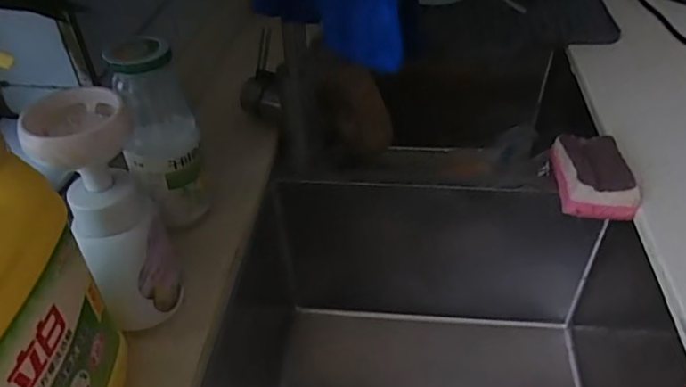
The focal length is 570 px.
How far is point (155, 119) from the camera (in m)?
0.447
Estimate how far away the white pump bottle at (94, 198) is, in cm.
39.8
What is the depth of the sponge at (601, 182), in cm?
55.4
